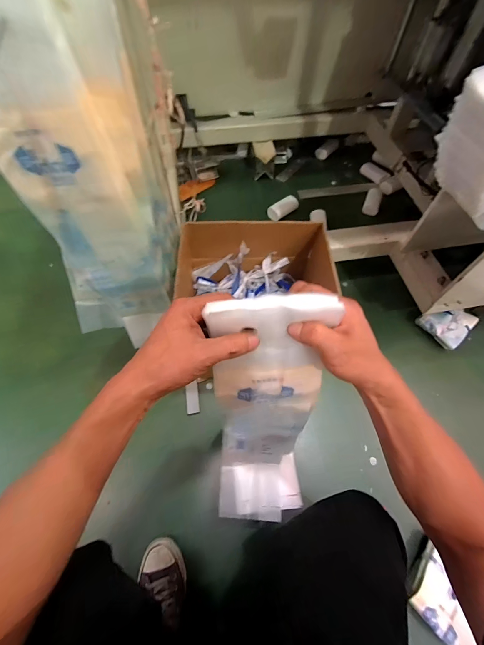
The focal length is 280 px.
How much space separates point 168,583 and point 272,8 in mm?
1783

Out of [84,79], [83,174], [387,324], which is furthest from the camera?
[387,324]

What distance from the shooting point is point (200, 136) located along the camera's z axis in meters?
1.268

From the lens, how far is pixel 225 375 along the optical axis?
12.83 inches

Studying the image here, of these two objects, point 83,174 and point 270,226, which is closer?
point 83,174

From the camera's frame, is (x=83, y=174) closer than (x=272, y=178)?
Yes

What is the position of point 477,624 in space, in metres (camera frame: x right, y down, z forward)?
(0.227, 0.292, 0.269)

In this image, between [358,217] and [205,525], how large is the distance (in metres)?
1.328

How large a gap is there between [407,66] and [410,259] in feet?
2.547

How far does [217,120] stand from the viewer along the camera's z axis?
4.248ft

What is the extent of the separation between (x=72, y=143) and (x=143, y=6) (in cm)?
21.0

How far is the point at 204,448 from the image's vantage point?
79.6 centimetres

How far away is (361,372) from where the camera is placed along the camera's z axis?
0.281 m

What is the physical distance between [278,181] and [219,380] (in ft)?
4.242

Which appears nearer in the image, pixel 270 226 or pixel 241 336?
pixel 241 336

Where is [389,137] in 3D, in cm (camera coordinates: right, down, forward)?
(66.0, -82.6, 124.9)

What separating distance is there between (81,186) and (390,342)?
111.3cm

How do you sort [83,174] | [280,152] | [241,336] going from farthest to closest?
[280,152], [83,174], [241,336]

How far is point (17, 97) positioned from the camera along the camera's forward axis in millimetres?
287

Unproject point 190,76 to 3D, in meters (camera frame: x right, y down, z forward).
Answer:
(-0.208, -1.005, 1.141)

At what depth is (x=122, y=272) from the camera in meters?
0.505

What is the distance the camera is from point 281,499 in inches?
22.73

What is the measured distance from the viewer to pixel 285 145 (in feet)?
4.797
